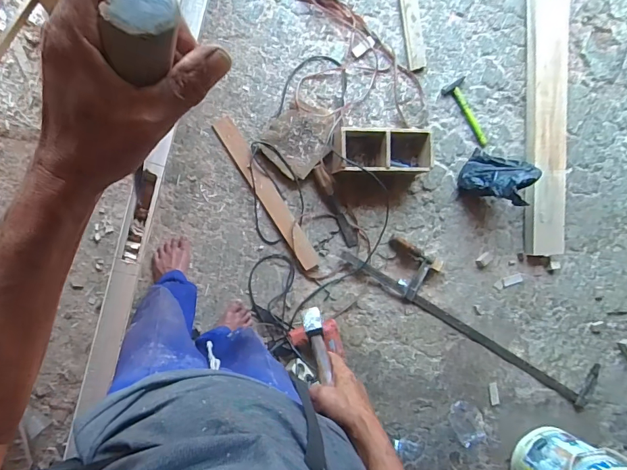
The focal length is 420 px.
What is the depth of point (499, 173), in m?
1.257
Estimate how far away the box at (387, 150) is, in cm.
128.3
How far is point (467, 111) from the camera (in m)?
1.364
